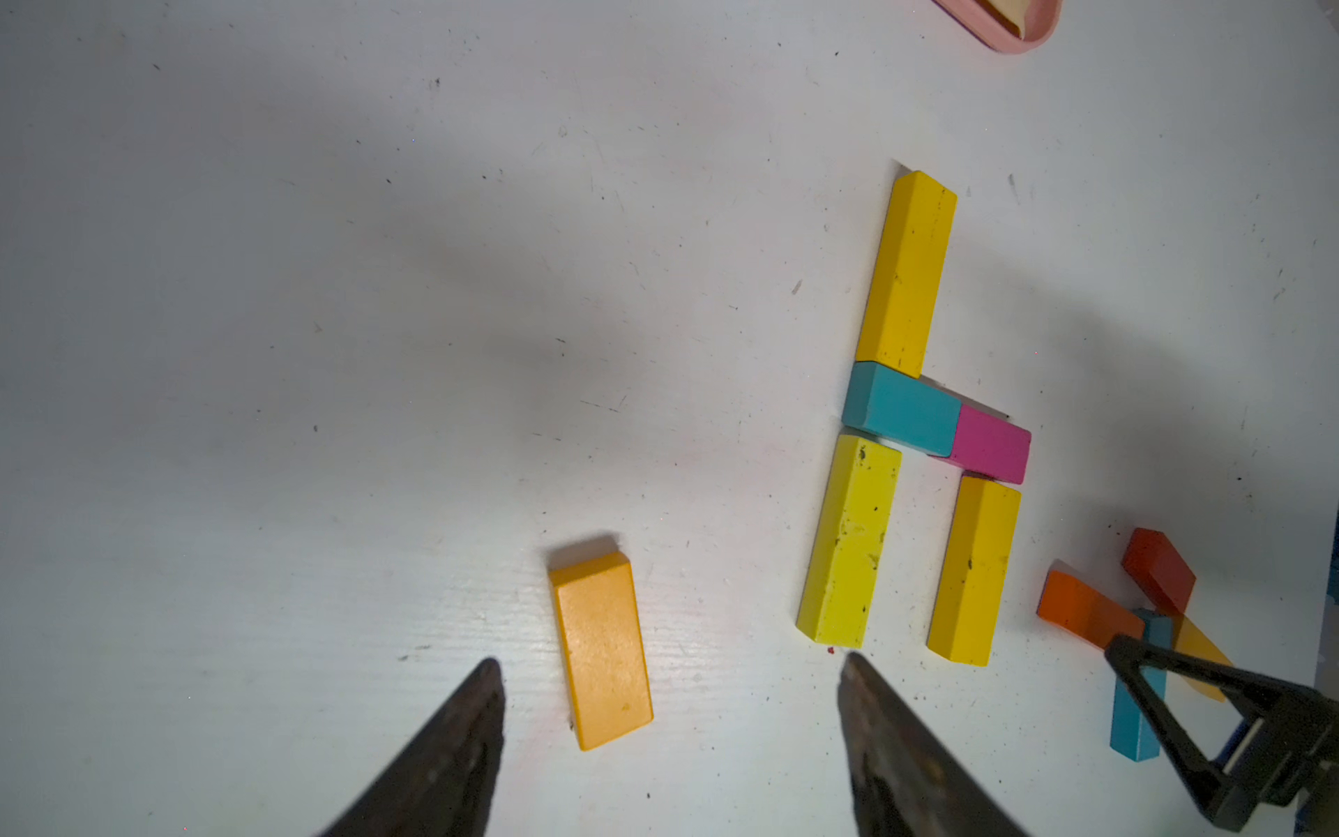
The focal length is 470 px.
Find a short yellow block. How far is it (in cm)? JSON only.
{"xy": [964, 617], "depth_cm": 24.0}
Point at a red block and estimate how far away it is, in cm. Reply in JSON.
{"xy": [1155, 565], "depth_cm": 30.7}
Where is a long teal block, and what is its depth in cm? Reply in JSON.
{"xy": [899, 408], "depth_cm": 21.9}
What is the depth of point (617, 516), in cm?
18.6
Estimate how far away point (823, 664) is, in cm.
22.5
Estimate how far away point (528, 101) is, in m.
0.169
